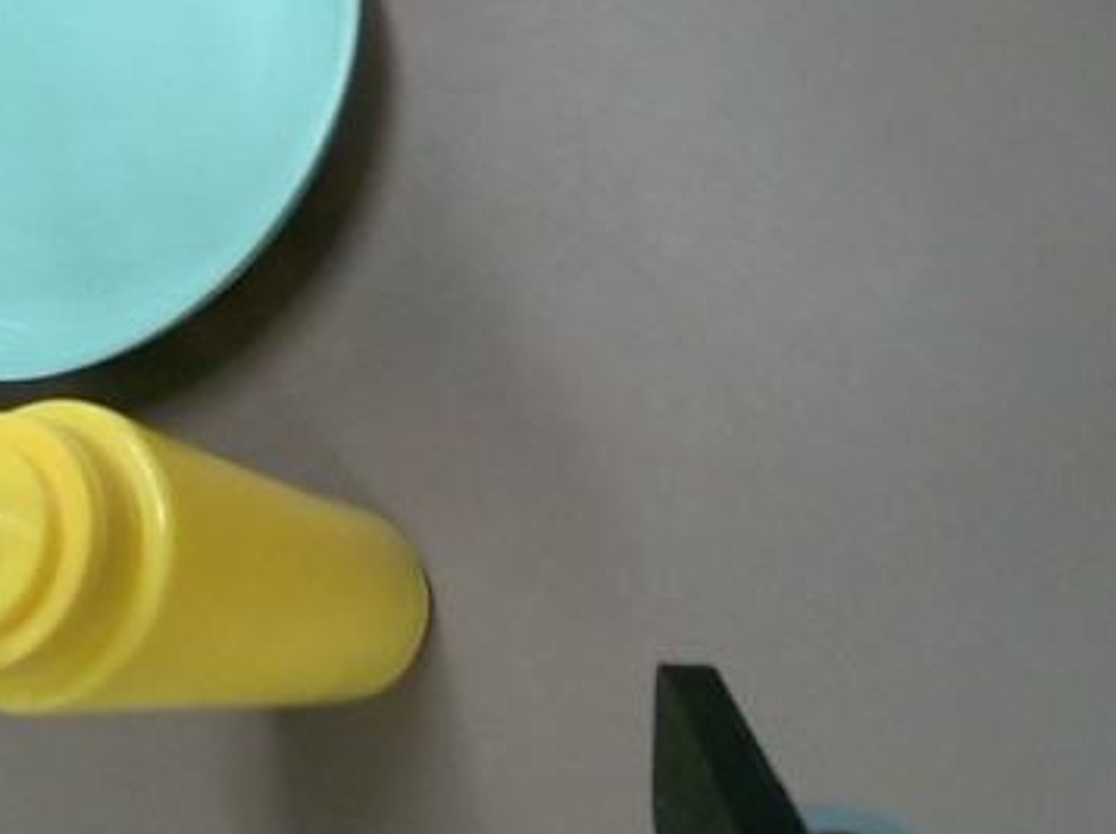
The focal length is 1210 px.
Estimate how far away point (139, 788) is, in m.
0.309
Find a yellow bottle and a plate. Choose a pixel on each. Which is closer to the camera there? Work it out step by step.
Yellow bottle: at (85, 563), depth ≈ 17.1 cm
Plate: at (79, 64), depth ≈ 38.6 cm
Compare the depths: 17.1 < 38.6
Closer to the camera: yellow bottle
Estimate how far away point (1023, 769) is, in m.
0.247
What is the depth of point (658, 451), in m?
0.293
